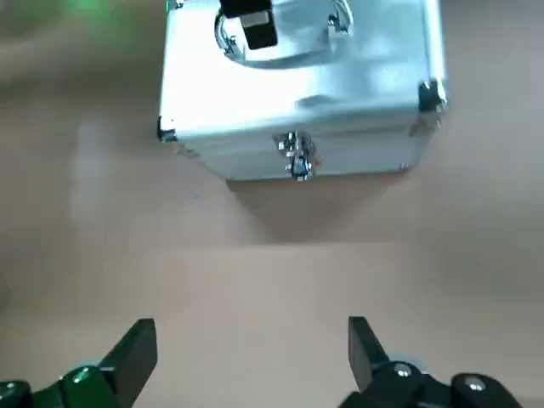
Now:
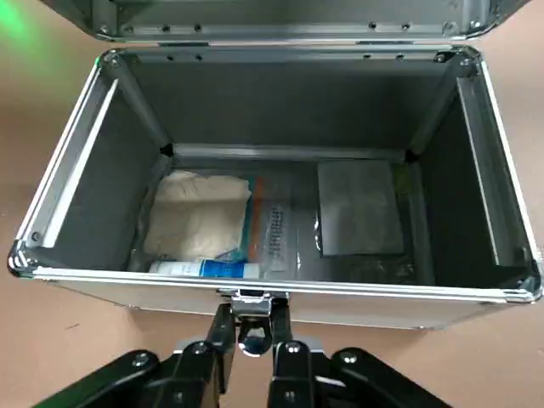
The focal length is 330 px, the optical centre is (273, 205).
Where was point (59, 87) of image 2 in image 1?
[140, 44]
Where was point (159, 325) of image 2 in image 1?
[246, 189]
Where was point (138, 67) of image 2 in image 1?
hidden
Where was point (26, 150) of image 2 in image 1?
[134, 95]
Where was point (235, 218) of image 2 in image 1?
hidden
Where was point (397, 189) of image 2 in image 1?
hidden
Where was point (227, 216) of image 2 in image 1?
hidden
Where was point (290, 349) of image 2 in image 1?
on the gripper
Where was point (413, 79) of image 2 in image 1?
out of view
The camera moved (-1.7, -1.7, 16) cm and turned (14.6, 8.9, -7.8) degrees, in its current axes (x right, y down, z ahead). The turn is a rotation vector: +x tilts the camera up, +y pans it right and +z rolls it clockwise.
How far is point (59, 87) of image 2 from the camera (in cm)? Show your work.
Match in image 1: (140, 44)
Lens distortion: small
With the camera's turn undone = (140, 44) rotated by (-14.6, -8.9, 7.8) degrees = (110, 112)
Disparity in x = 110 - 59 = 51 px
Pixels from centre = 110 - 273 = -163 px
Depth = (focal length × move right - pixels from centre × move ahead) / disparity = (330 × (-1.7) - (-163) × 16) / 51 = (-561 - (-2608)) / 51 = 2047 / 51 = 40.1 cm
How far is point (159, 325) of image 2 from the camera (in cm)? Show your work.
Match in image 1: (246, 189)
Lens distortion: small
With the camera's turn undone = (246, 189) rotated by (-14.6, -8.9, 7.8) degrees = (189, 267)
Disparity in y = 267 - 325 = -58 px
Pixels from centre = 267 - 205 = 62 px
Depth = (focal length × move down - pixels from centre × move ahead) / disparity = (330 × (-1.7) - 62 × 16) / (-58) = (-561 - 992) / (-58) = -1553 / (-58) = 26.8 cm
